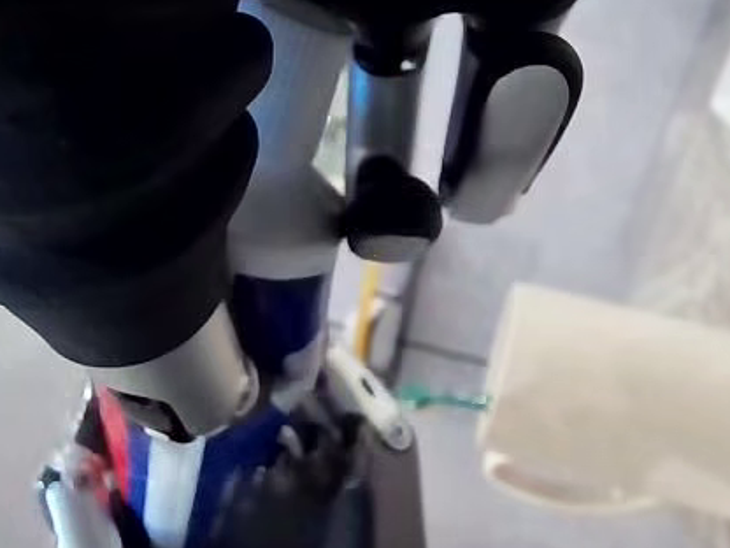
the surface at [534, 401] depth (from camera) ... 22.9 cm.
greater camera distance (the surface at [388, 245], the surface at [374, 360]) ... The surface at [374, 360].
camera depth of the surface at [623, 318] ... 25.6 cm.
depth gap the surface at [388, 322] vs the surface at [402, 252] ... 53.9 cm.
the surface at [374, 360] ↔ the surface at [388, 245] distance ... 58.7 cm.
